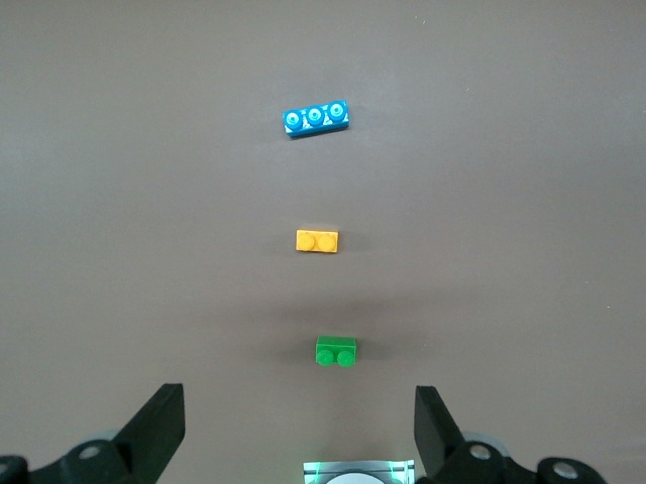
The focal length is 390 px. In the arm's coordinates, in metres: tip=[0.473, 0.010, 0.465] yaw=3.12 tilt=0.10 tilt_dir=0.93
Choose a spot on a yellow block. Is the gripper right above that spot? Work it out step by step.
Yellow block: at (317, 241)
Spot straight below the gripper: (335, 239)
Offset right in the picture ≈ -0.027 m
Offset up in the picture ≈ -0.002 m
Picture right, in the arm's axes = (cos(yaw), sin(yaw)) = (cos(3.12), sin(3.12)) = (-1.000, 0.022)
Picture up, in the arm's axes = (-sin(yaw), cos(yaw)) = (-0.022, -1.000)
Move = offset right × picture right + offset up × picture up = -0.027 × (-1.000, 0.022) + (-0.002) × (-0.022, -1.000) = (0.027, 0.001) m
Goal = tip + move = (0.473, 0.010) + (0.027, 0.001) = (0.500, 0.011) m
Distance to move = √(0.027² + 0.001²) = 0.027 m
Lined up (within 0.02 m)? 0.027 ≥ 0.02, so no
